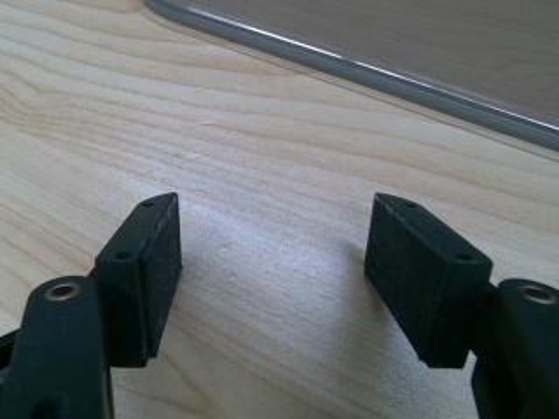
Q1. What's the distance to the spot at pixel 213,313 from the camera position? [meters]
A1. about 0.099 m

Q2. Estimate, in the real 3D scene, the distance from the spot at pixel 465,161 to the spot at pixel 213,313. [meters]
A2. about 0.095 m

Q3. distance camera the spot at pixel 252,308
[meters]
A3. about 0.101 m

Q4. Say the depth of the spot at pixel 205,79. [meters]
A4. about 0.142 m

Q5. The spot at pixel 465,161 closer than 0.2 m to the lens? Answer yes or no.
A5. yes

